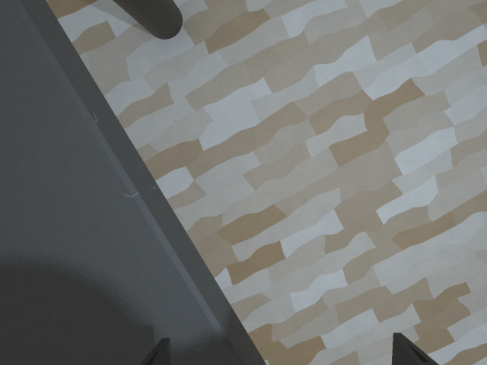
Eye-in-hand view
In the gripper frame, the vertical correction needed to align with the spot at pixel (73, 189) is 0.058 m up.
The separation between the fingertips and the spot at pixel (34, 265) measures 0.099 m.
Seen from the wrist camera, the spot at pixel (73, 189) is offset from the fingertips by 0.077 m left.
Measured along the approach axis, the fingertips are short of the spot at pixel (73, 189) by 0.013 m.
